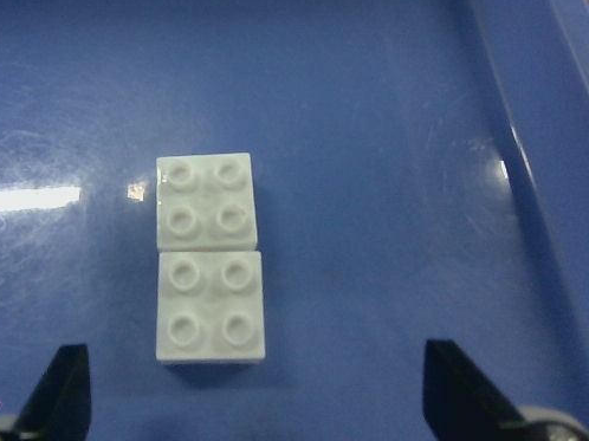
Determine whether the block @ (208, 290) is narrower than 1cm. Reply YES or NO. NO.
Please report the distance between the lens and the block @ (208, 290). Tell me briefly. It's about 16.9cm away.
